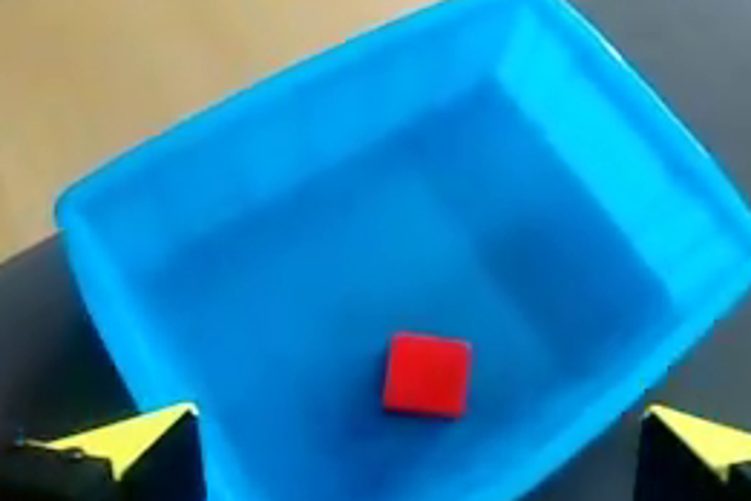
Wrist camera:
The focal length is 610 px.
Ignore everything else; how wide is the red cube @ (430, 372)?
3.2 centimeters, roughly.
